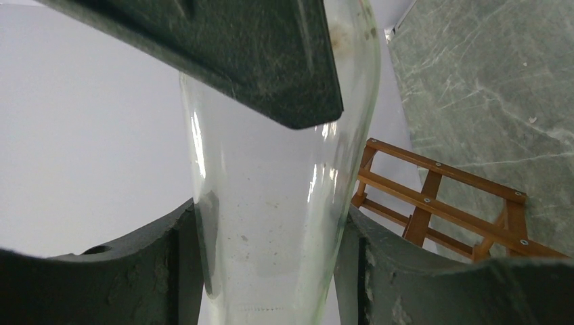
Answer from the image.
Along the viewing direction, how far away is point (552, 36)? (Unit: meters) 0.357
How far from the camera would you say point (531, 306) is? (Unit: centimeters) 3.6
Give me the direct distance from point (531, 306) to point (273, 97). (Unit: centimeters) 5.3
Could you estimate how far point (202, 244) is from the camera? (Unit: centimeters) 11.8
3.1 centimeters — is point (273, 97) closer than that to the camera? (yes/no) No
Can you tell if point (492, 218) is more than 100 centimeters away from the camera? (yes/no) No
